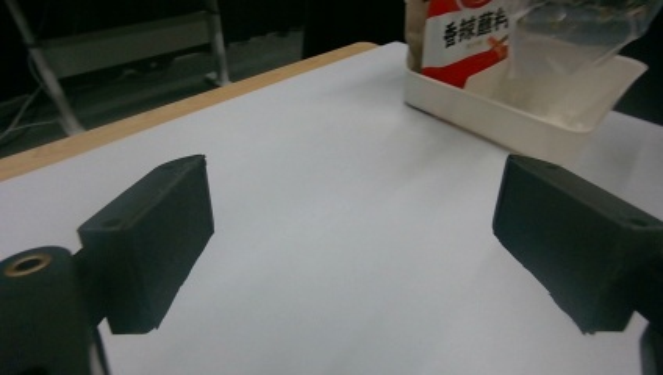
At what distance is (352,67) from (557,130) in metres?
0.324

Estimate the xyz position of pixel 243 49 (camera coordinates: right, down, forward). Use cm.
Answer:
(-62.2, -97.8, 238.1)

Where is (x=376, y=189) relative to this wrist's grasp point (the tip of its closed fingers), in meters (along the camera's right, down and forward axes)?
(0.038, 0.006, 0.220)

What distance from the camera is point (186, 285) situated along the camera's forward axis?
0.778ft

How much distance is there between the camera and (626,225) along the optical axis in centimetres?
6.3

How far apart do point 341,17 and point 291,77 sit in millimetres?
994

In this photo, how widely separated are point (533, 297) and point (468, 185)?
126 millimetres

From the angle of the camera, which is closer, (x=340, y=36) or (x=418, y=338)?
(x=418, y=338)

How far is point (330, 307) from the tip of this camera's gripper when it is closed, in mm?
152

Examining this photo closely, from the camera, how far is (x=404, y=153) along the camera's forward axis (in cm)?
37.6

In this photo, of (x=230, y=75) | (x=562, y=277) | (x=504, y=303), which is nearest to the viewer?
(x=562, y=277)

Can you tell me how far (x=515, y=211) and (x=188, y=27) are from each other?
6.211 ft

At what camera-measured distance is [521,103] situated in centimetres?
47.2

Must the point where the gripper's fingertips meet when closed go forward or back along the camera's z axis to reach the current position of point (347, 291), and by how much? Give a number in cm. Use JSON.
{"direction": "forward", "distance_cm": 13.5}

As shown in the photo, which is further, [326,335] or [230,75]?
[230,75]

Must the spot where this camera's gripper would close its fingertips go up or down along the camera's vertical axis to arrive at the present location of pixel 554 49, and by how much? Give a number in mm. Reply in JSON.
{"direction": "up", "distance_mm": 126}

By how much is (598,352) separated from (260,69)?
2.175 m

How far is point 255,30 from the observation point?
95.05 inches

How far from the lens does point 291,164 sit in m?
0.349

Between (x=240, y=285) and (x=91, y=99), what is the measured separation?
195.7 cm

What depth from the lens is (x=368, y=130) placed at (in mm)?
409

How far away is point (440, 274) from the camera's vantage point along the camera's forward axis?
0.259 meters

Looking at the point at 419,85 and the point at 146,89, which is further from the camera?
the point at 146,89

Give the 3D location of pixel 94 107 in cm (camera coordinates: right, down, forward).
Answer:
(-117.3, -40.1, 166.6)

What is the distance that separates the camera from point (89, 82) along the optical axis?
5.858 feet

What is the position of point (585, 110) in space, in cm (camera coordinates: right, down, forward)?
(31.8, -9.8, 42.2)

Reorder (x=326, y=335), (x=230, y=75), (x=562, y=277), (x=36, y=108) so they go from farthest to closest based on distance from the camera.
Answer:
(x=230, y=75), (x=36, y=108), (x=326, y=335), (x=562, y=277)
